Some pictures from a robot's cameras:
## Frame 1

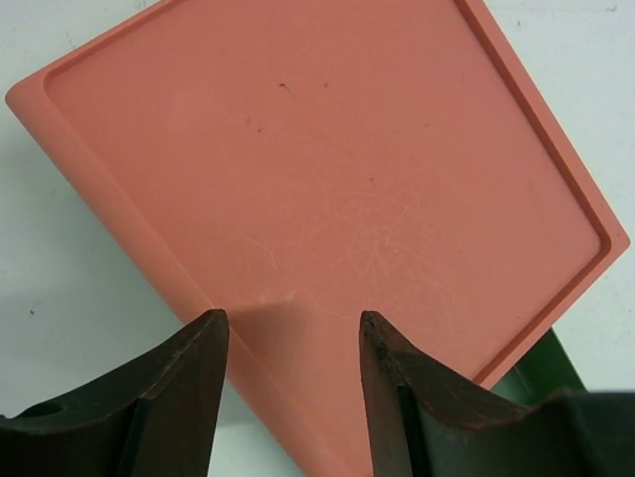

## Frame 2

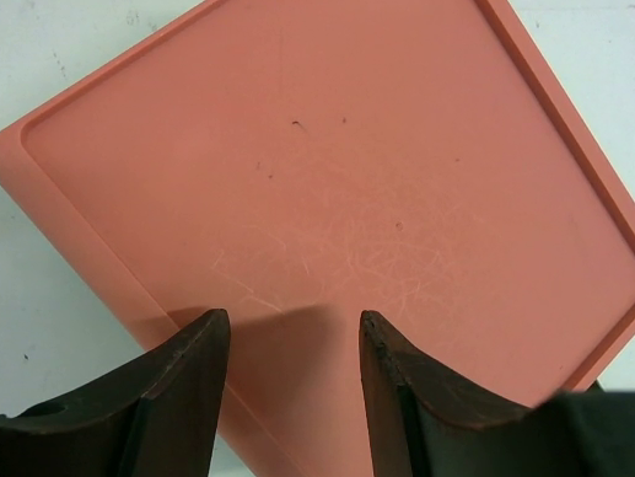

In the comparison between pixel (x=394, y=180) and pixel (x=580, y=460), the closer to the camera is pixel (x=580, y=460).
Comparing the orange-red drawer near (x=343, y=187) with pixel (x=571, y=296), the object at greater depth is pixel (x=571, y=296).
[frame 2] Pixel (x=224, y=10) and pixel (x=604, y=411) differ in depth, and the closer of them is pixel (x=604, y=411).
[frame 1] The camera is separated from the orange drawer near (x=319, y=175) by 190mm.
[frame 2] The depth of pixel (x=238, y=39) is 162mm.
